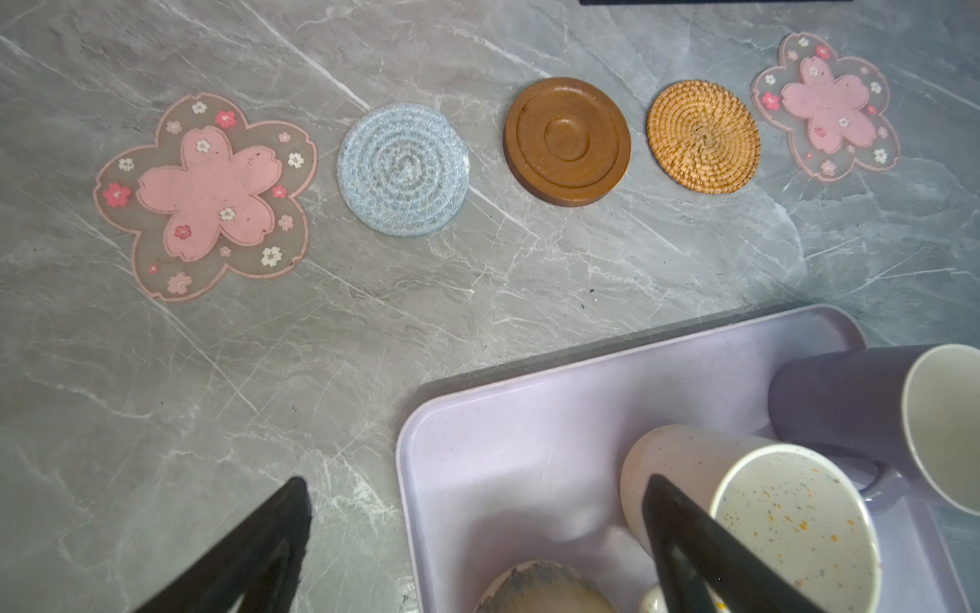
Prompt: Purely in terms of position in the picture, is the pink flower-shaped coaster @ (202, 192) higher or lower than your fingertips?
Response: Higher

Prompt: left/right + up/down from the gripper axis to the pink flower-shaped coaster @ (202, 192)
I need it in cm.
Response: Left 20.3 cm, up 4.0 cm

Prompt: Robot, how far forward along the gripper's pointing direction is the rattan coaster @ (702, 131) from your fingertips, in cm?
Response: 28.1 cm

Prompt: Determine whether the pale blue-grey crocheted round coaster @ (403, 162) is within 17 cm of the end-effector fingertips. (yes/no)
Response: No

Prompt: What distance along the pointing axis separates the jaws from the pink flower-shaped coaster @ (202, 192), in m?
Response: 0.205 m

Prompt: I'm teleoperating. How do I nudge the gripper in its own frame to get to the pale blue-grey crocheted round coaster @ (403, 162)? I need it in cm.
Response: Left 5.6 cm, up 5.7 cm, forward 23.0 cm

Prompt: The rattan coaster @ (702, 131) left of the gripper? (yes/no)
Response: No

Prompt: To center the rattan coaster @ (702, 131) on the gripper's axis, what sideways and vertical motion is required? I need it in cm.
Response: Right 20.9 cm, up 7.7 cm

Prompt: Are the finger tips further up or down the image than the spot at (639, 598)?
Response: Up

